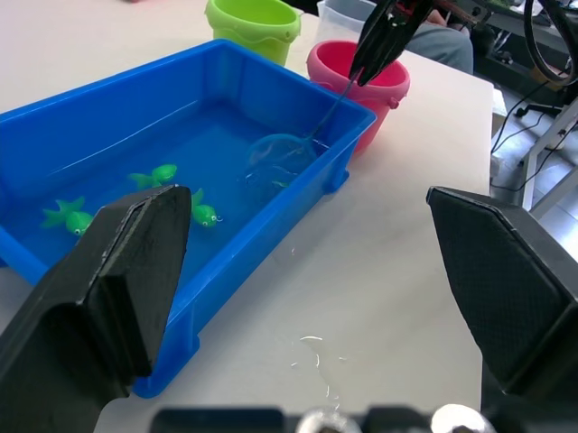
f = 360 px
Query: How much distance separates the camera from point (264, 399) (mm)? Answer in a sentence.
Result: It's about 199 millimetres away.
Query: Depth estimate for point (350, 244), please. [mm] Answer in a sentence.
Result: The camera is 297 millimetres from point (350, 244).
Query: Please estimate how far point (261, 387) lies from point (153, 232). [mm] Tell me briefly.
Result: About 167 millimetres, straight-line.
